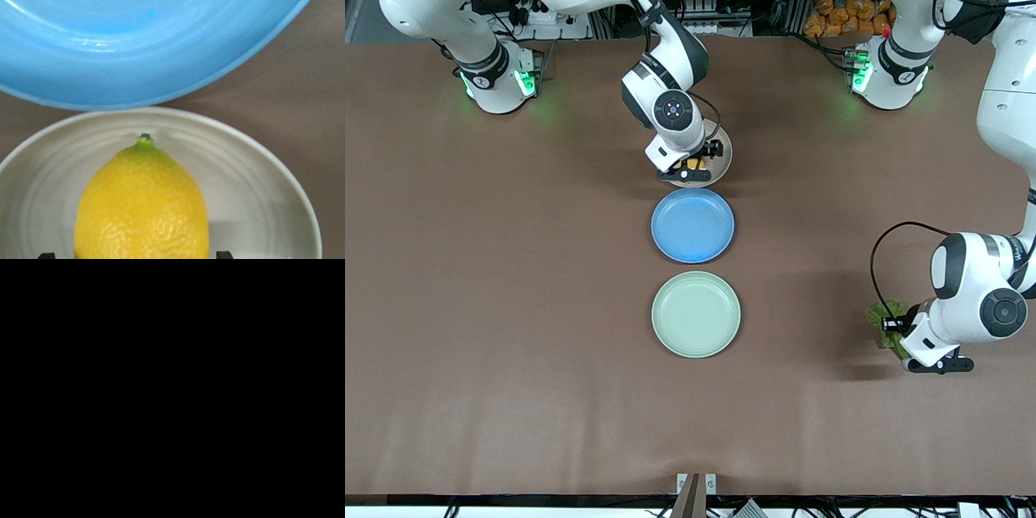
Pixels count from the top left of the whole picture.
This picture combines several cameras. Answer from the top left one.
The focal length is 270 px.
Say how the jaws should travel, in their own frame, to arrive at the small oval yellow lemon located at x=141, y=233. Roughly is fine. 0 cm to the right, 3 cm up, 5 cm back
